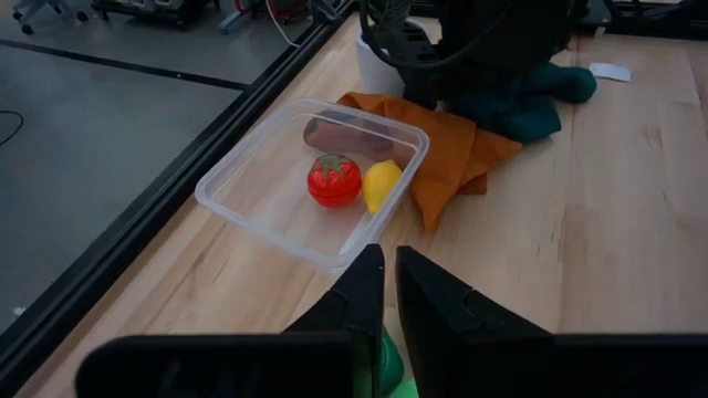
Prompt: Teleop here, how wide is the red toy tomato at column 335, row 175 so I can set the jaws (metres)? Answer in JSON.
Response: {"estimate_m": 0.051}

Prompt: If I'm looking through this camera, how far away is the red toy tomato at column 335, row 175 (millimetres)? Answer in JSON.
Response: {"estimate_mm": 340}

